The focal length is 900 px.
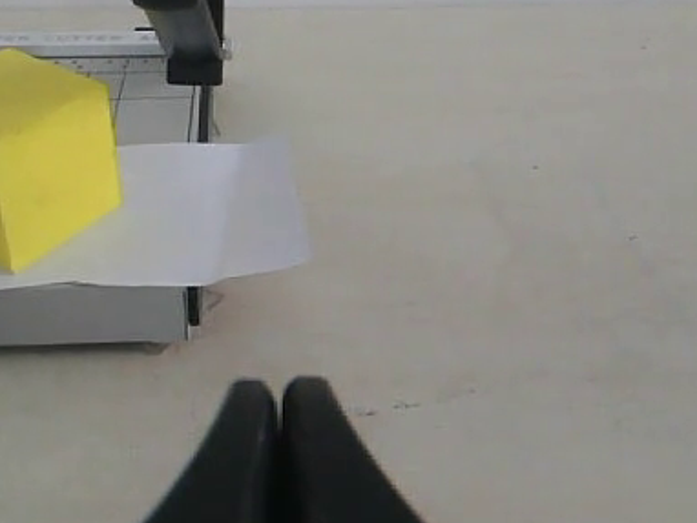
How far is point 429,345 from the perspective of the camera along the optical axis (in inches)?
15.50

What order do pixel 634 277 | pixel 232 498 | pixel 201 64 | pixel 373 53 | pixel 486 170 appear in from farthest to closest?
pixel 373 53 → pixel 486 170 → pixel 634 277 → pixel 201 64 → pixel 232 498

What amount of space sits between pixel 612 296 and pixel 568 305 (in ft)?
0.074

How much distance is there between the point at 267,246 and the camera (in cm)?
37.9

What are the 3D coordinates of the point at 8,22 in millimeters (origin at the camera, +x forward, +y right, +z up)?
(623, -244, 171)

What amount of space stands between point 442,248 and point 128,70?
8.06 inches

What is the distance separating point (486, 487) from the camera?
13.42 inches

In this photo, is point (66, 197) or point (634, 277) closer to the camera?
point (66, 197)

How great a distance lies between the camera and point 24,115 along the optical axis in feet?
1.106

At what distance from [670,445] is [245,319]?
17.6 cm

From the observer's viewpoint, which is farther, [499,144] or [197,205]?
[499,144]

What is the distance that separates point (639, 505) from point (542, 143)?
239 mm

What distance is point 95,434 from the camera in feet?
1.140

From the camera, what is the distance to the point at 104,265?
0.363 m

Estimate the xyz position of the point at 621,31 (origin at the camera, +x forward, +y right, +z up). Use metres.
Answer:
(0.640, 0.190, 0.161)

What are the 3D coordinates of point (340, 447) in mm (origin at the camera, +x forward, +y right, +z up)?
(99, -1, -20)

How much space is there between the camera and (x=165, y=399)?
362mm

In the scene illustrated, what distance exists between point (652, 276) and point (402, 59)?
24.0 cm

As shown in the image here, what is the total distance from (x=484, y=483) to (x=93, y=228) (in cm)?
18.8

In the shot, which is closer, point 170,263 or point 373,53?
point 170,263

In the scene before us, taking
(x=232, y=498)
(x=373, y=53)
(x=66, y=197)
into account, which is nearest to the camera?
(x=232, y=498)

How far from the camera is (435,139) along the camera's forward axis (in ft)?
1.715

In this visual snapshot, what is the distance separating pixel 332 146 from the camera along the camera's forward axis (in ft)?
1.680
